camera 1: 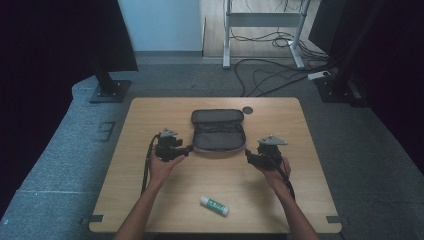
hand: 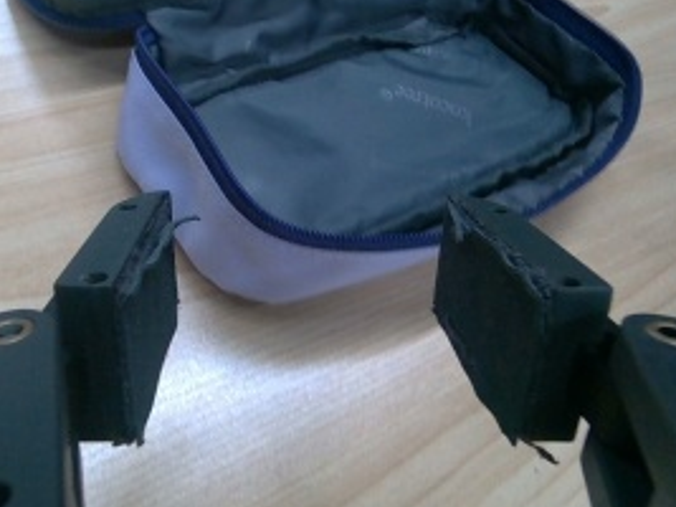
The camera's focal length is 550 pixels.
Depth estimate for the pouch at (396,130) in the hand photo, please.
241 millimetres, roughly.
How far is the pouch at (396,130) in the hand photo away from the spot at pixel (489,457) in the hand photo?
Straight line: 134 millimetres.
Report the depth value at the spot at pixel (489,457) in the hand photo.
184 millimetres.
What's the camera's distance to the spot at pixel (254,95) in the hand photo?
I'd say 224 millimetres.
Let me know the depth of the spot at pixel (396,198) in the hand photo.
208 millimetres or so.
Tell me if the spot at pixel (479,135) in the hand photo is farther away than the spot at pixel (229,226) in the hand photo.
Yep.
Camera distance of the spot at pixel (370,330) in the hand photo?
Around 194 millimetres.
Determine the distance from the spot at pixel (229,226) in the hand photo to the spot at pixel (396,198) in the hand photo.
About 75 millimetres.
